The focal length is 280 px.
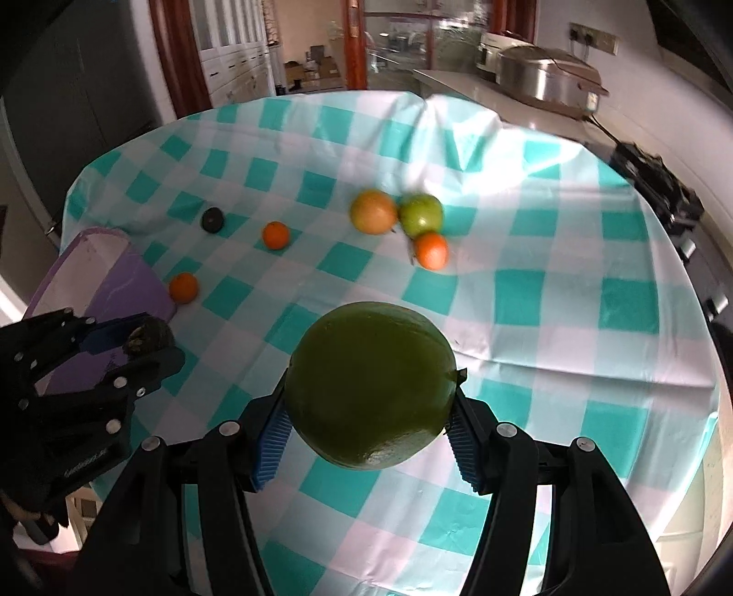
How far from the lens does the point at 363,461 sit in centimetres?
8.4

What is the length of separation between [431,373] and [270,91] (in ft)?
10.723

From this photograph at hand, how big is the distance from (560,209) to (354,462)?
1.094 ft

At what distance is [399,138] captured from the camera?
0.339m

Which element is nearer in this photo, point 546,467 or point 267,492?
point 546,467

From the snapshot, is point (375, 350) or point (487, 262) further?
point (487, 262)

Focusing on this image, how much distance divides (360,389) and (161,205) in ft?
1.686

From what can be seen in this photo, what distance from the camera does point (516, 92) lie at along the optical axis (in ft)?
1.796

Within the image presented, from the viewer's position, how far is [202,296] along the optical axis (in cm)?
32.5

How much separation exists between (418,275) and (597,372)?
0.740 ft

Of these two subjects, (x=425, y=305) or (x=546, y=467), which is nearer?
(x=546, y=467)

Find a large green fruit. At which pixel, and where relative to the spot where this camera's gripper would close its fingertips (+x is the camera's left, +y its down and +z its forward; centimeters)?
(371, 385), offset (0.0, -1.3, -4.7)

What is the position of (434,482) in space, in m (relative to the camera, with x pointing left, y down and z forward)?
(-0.056, 0.150, 0.202)

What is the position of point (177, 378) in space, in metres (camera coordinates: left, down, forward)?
(0.215, 0.081, 0.259)

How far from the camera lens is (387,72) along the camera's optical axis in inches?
51.02

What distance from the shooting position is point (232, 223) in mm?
410

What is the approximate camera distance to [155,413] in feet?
0.762

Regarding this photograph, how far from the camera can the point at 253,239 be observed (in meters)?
0.383
